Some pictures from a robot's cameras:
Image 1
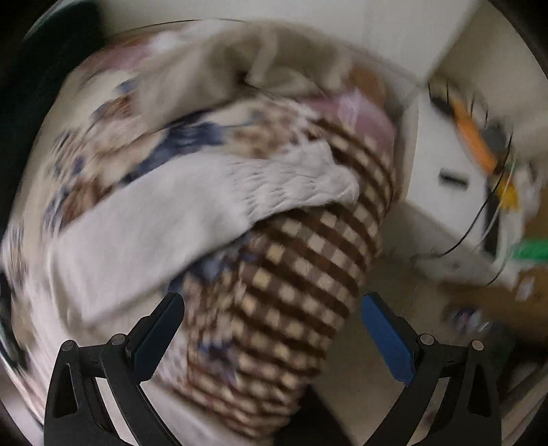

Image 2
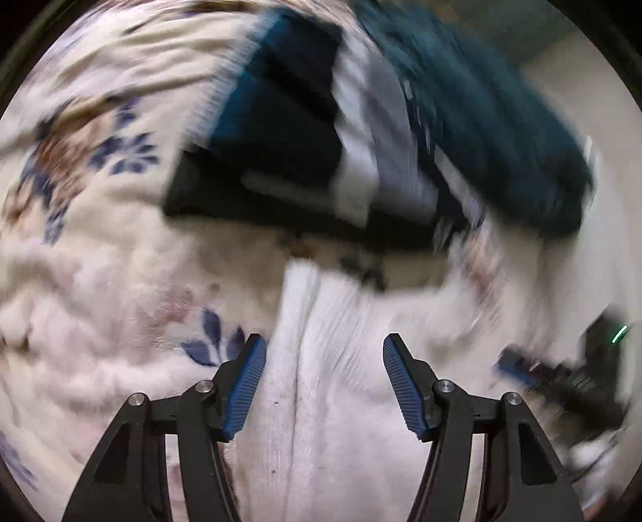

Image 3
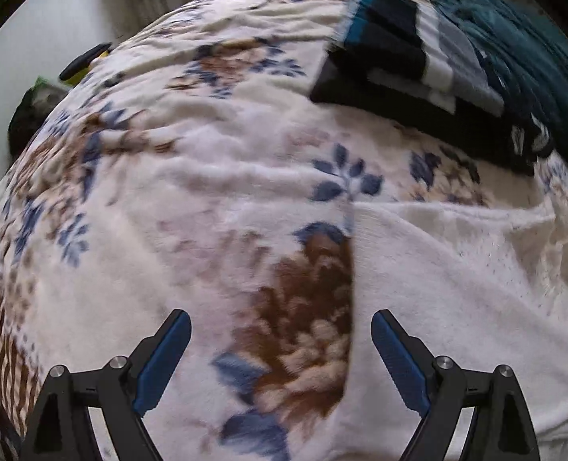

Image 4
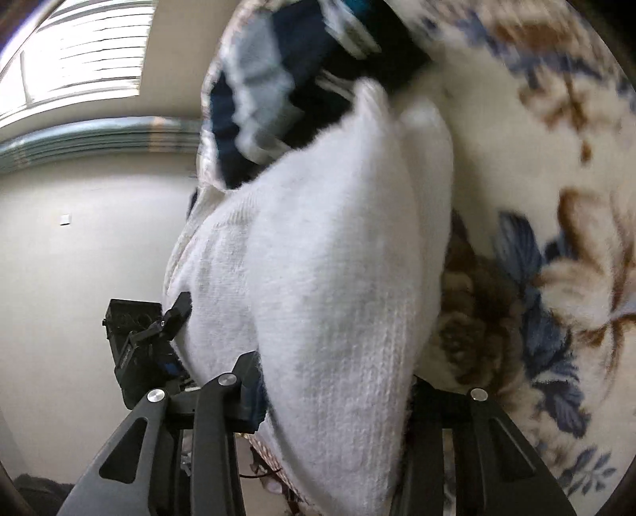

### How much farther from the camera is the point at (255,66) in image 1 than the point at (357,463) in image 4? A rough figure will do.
0.17 m

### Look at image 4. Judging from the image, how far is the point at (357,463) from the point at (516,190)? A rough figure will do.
0.12 m

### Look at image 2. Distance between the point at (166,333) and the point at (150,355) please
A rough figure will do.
0.02 m

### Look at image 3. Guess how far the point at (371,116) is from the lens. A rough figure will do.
0.23 m

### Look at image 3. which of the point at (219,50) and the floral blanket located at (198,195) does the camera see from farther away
the point at (219,50)

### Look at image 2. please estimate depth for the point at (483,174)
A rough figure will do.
0.37 m

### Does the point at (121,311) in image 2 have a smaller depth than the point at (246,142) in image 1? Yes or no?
yes

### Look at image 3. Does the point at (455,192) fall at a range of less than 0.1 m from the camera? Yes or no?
no

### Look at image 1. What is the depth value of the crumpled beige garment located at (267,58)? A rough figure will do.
0.21 m

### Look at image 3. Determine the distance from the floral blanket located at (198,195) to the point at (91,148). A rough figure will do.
0.20 m

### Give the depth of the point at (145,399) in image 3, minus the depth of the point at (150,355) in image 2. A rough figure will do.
-0.08 m

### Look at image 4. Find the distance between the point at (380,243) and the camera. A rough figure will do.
0.07 m

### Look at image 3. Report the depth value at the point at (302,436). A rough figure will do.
0.12 m

